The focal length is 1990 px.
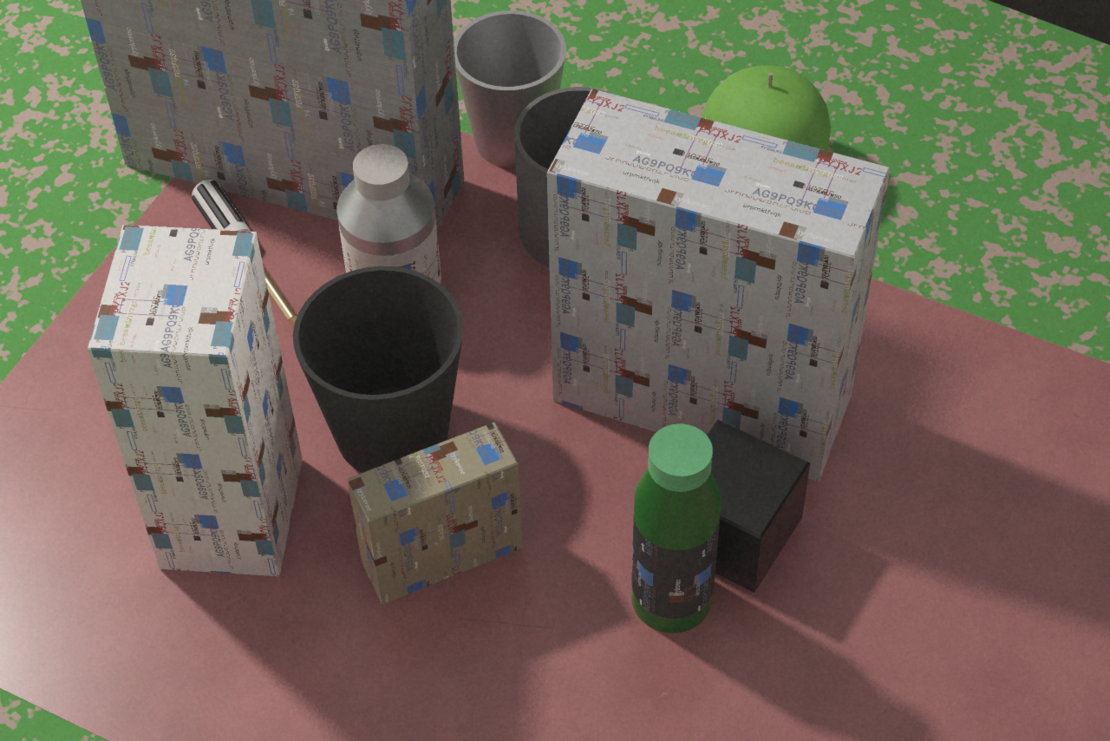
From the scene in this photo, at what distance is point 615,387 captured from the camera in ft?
3.555

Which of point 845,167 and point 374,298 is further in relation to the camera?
point 374,298

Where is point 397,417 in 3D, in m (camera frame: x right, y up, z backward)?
(-0.081, -0.024, -1.027)

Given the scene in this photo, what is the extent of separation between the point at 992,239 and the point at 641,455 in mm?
264

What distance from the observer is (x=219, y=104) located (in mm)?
1154

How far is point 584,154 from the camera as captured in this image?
974mm

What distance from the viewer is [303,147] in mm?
1157

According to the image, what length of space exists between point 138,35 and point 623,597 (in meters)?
0.423

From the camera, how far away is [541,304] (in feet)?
3.804

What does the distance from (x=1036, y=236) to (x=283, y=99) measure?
45.2cm

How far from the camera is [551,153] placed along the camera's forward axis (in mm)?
1186

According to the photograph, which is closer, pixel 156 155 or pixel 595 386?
pixel 595 386

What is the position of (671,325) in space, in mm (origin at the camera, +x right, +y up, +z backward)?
(60, 23, -1023)

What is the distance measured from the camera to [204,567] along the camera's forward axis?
104.8cm

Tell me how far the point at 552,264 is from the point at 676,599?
182mm

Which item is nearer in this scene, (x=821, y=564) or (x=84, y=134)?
(x=821, y=564)

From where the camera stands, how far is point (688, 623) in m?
1.020
